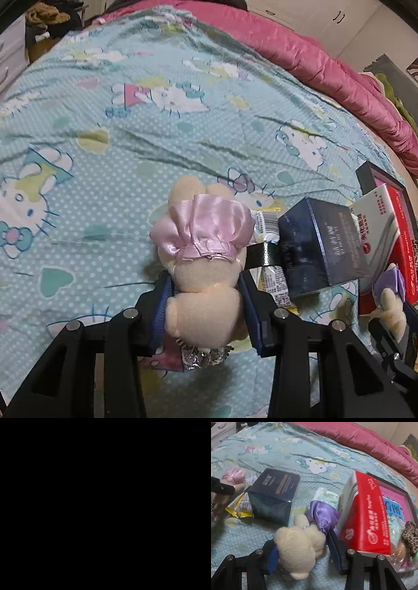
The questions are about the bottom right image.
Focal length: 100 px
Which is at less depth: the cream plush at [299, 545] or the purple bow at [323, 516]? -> The cream plush is nearer.
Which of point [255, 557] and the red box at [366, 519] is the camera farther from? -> It would be the red box at [366, 519].
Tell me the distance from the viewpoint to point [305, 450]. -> 34.7 cm.
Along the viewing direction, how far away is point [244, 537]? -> It's 15.2 cm away.
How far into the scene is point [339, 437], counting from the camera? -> Close to 45.6 cm.
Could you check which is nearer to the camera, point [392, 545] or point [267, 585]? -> Point [267, 585], I think.
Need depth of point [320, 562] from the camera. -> The depth is 16.6 cm.
